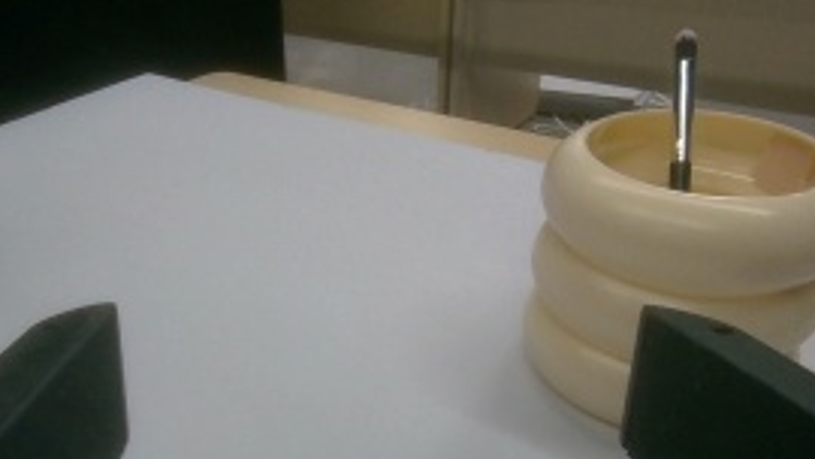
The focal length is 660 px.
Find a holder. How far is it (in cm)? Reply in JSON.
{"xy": [698, 255], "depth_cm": 20.0}
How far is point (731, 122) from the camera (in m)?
0.255
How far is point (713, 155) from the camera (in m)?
0.266
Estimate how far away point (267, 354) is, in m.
0.309
